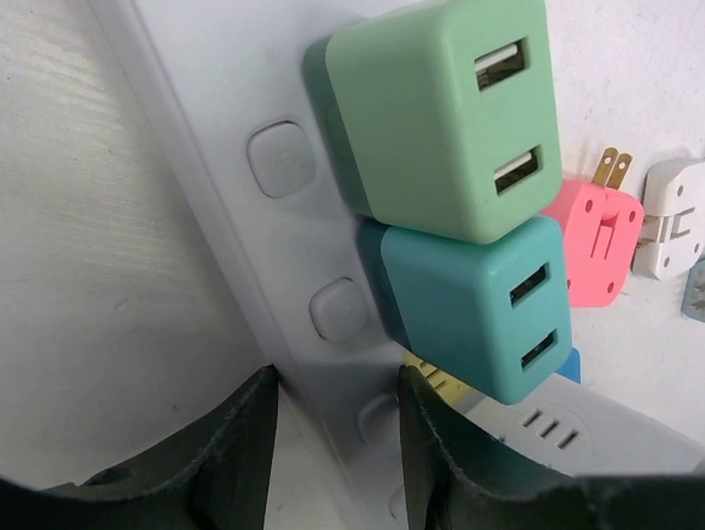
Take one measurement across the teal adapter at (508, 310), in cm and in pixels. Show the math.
Actual size ~ 3.9 cm
Opposite edges: (399, 314), (569, 308)
Size in pixels = sqrt((569 - 399)**2 + (314 - 308)**2) = 170 px
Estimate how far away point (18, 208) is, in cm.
10.6
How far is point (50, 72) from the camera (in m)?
0.10
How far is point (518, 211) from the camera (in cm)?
9.1
